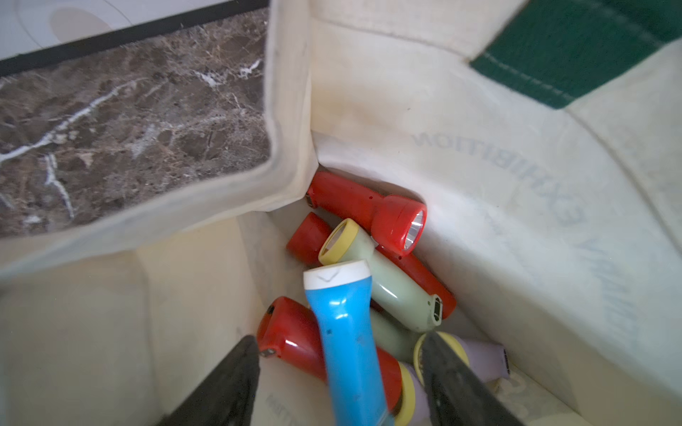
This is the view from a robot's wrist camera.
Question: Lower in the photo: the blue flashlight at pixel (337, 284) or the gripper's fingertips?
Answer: The gripper's fingertips.

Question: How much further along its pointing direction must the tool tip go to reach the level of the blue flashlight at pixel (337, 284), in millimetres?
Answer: Approx. 60 millimetres.

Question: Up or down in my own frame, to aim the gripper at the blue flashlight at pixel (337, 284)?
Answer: Down.

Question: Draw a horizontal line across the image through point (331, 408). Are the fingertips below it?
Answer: No.

